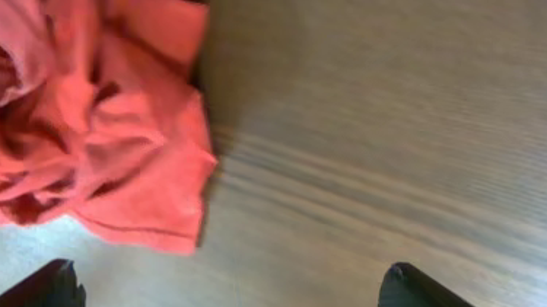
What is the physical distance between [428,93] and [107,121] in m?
0.157

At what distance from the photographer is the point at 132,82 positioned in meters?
0.226

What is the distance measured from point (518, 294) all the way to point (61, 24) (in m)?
0.248

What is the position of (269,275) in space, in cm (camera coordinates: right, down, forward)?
(-0.4, 7.3, 29.2)

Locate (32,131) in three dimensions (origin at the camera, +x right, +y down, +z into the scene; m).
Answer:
(-0.132, -0.012, 0.247)

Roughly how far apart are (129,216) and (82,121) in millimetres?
73

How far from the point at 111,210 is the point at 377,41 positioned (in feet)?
0.587

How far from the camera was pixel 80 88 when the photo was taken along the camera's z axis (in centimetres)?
22.4

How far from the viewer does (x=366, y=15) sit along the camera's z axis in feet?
0.717

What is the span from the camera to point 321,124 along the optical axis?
0.246 meters

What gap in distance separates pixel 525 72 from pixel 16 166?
0.248 meters

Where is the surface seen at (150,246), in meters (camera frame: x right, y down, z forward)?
(-0.079, 0.060, 0.305)

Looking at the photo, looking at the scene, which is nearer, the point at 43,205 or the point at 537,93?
the point at 537,93

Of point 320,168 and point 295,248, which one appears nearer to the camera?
point 320,168

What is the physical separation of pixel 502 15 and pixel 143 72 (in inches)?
6.37

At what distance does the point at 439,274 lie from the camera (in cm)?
24.6

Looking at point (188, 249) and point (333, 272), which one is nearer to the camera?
point (333, 272)

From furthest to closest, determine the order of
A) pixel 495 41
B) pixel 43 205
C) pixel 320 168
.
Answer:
pixel 43 205
pixel 320 168
pixel 495 41

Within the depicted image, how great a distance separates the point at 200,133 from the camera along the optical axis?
0.257 meters

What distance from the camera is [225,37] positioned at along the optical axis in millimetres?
253

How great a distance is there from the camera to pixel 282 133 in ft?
0.843

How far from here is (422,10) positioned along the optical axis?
20.8cm

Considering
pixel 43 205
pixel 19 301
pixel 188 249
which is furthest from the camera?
pixel 188 249
